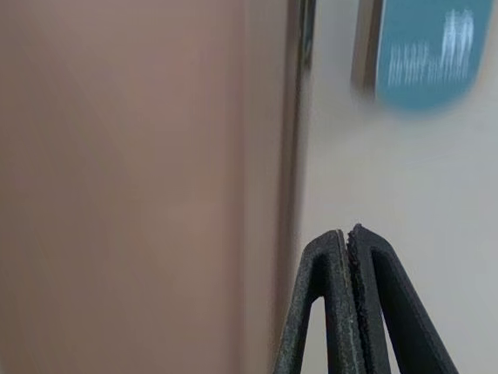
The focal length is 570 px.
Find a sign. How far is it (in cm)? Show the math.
Position in the image: (433, 36)
Endpoints: (357, 21), (487, 36)
Size in pixels = sqrt((487 - 357)^2 + (36 - 21)^2) = 131 px
Actual size ≈ 9.8 cm
Distance from the camera = focal length * actual size / size in pixels = 570 * 9.8 / 131 = 42.6 cm
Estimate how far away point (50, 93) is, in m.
0.468
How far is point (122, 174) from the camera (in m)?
0.520
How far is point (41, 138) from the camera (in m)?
0.487
